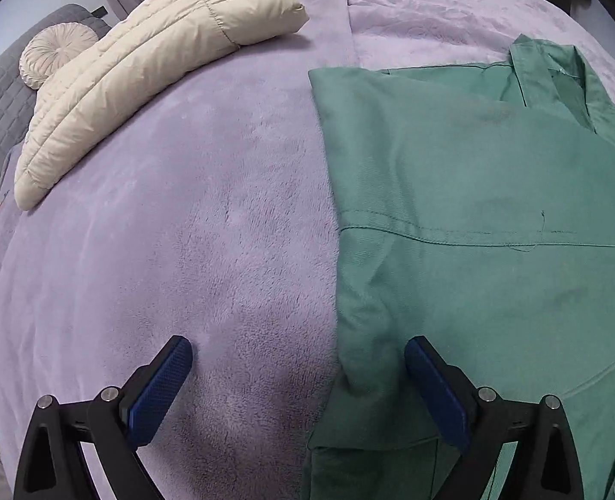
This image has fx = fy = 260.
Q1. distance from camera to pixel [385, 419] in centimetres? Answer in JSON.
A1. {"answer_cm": 9.0}

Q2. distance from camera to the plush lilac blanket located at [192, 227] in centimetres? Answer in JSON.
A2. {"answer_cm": 13.4}

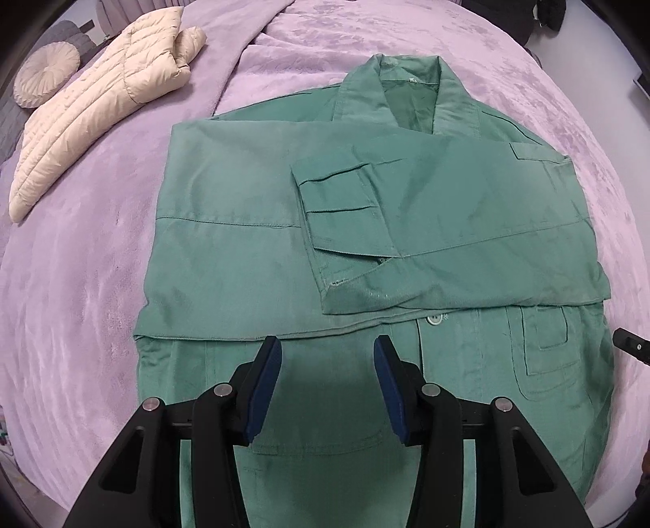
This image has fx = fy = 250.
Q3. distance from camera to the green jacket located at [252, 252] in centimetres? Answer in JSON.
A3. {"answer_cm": 18.4}

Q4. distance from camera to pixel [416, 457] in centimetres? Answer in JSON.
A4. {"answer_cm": 14.2}

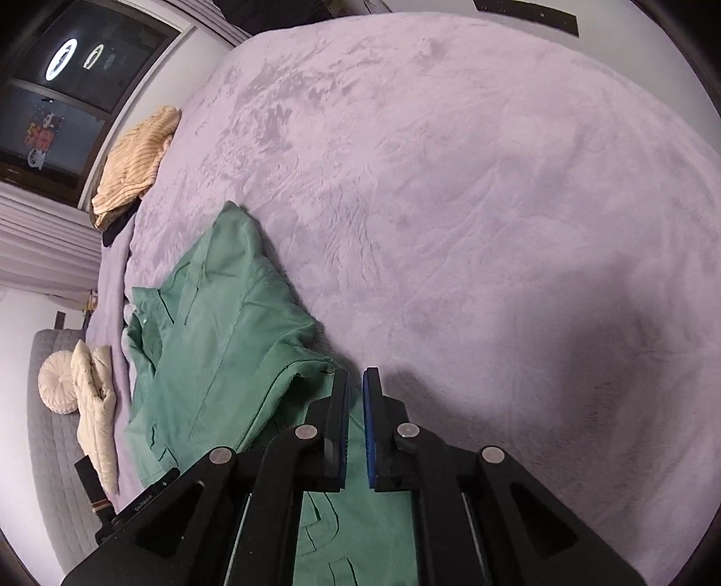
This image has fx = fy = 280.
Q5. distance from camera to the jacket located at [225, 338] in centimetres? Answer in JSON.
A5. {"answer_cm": 21.4}

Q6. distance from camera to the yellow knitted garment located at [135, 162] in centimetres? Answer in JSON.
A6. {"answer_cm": 64.7}

